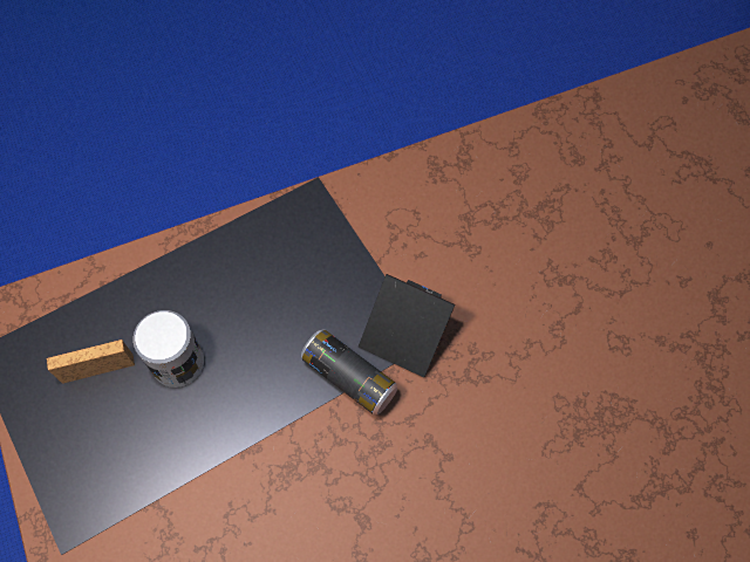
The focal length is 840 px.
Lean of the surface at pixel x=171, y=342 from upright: 90 degrees
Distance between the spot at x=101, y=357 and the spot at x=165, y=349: 113mm
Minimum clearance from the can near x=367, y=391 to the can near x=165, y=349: 138mm
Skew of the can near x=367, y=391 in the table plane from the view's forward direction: 53 degrees
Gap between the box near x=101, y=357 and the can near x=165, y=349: 24mm
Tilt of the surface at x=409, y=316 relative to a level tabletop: 41 degrees
